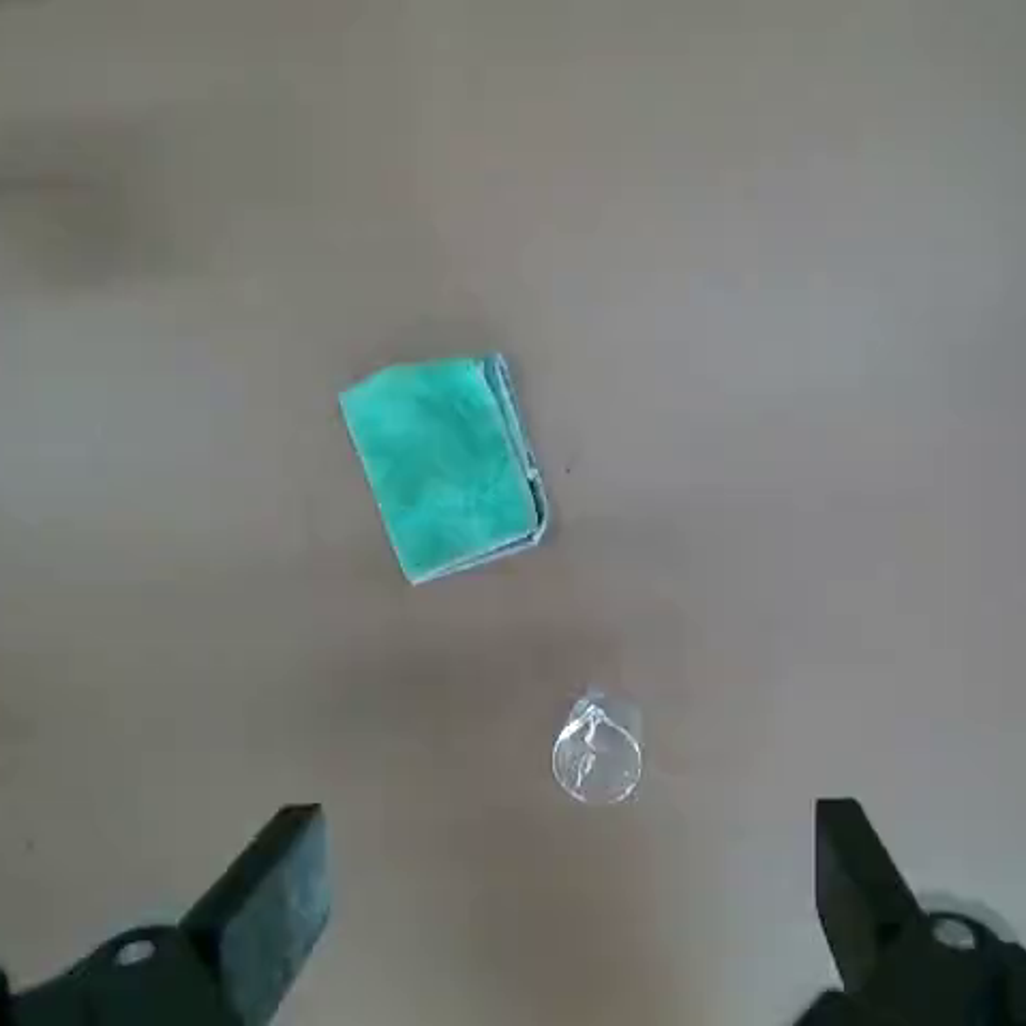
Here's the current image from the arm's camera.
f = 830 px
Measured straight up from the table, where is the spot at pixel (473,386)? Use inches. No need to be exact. 1in
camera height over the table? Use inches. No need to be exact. 24in
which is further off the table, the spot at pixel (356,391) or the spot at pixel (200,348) The spot at pixel (356,391)
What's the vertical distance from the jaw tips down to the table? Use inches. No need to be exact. 18in
